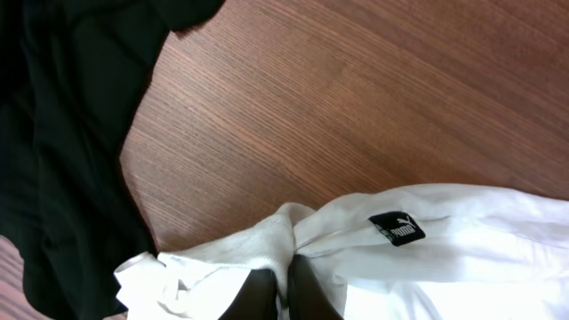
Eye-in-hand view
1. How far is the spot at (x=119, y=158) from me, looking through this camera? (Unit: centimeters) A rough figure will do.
Close to 23 centimeters.
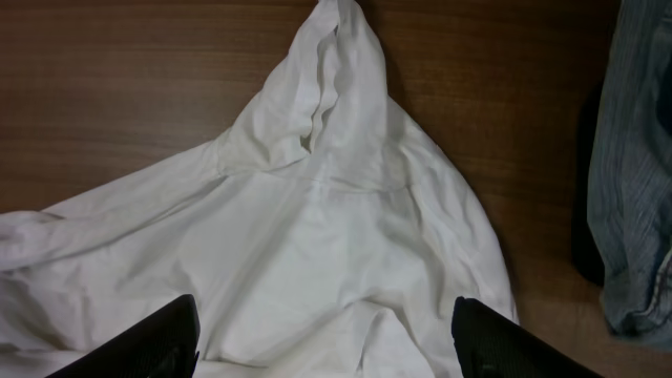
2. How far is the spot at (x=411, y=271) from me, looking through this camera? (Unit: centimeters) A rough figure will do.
Close to 26 centimeters.
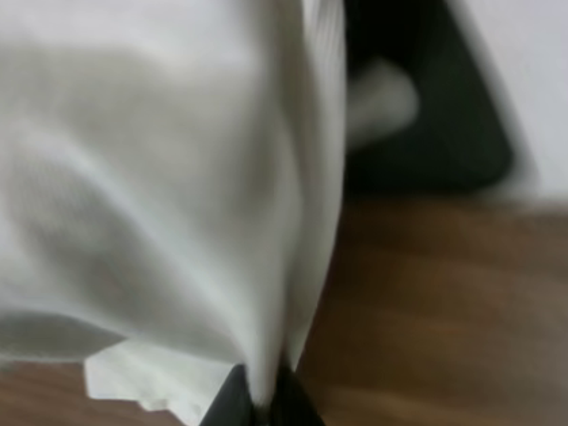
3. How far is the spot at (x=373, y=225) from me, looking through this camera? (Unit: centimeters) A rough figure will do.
Close to 12 centimeters.
